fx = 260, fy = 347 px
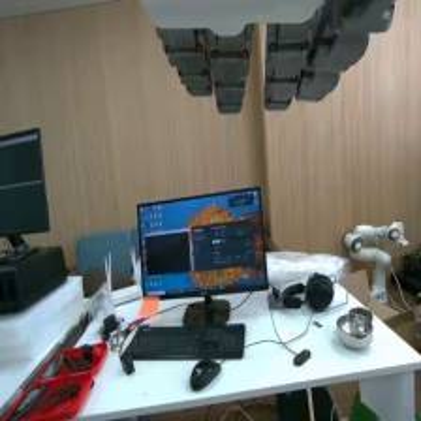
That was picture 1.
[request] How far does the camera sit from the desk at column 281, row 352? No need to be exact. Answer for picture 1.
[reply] 85 centimetres
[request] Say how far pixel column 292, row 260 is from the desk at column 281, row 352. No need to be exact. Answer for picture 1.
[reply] 39 centimetres
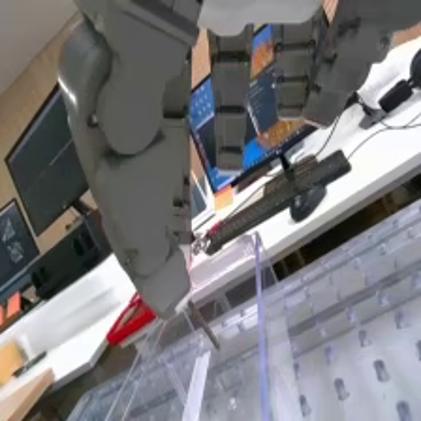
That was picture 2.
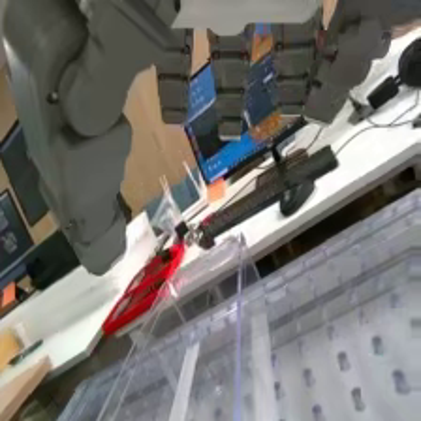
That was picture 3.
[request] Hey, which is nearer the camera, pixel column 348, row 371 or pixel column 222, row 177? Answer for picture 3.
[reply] Pixel column 348, row 371
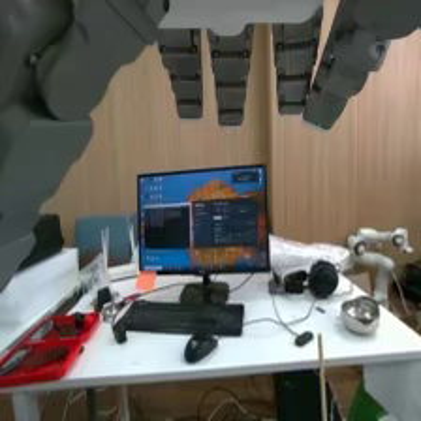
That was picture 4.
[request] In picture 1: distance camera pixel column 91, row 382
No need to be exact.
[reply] 82 centimetres
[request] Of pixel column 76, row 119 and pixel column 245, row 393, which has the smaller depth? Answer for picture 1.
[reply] Pixel column 245, row 393
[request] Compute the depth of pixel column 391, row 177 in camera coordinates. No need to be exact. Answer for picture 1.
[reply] 269 centimetres
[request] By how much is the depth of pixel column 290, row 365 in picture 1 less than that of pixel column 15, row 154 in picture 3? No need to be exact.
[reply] 38 centimetres
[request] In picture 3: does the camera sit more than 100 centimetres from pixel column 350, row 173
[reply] No
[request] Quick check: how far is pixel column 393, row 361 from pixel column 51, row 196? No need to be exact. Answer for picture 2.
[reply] 130 centimetres
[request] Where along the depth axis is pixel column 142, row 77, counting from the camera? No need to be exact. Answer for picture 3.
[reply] 263 centimetres
